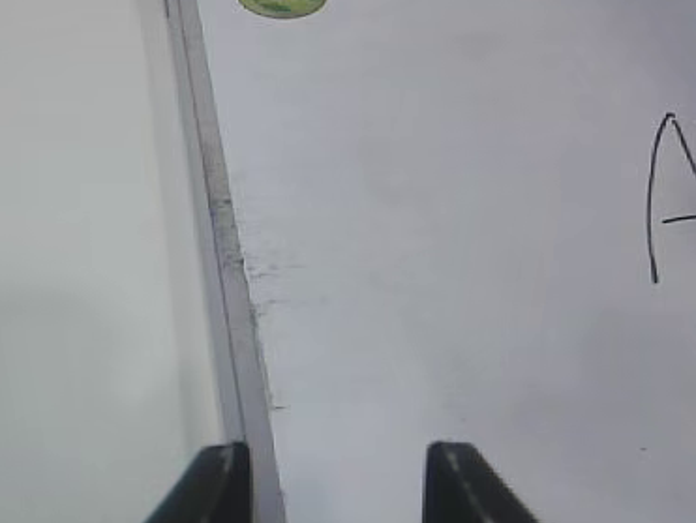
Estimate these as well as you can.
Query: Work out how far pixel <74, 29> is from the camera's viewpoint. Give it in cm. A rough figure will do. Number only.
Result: 51
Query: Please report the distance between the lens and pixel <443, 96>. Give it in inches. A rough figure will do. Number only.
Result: 19
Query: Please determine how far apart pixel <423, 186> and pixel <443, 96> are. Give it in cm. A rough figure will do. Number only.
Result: 7
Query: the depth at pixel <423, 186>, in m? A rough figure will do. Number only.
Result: 0.45
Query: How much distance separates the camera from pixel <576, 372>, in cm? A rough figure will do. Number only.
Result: 39
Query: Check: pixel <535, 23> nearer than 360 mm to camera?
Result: No
